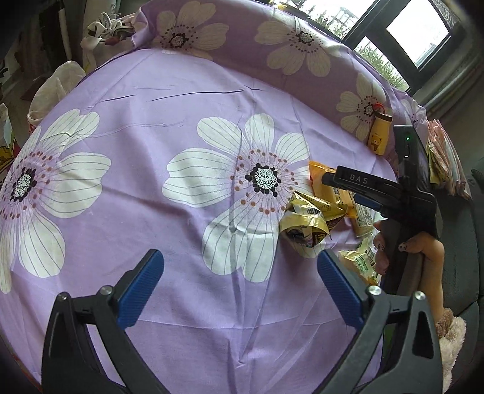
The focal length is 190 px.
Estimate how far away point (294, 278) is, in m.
0.19
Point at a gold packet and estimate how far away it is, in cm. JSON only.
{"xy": [303, 222], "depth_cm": 18.3}
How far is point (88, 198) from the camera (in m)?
0.14
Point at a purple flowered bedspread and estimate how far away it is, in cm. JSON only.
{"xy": [182, 149], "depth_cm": 21.1}
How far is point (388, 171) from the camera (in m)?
0.47
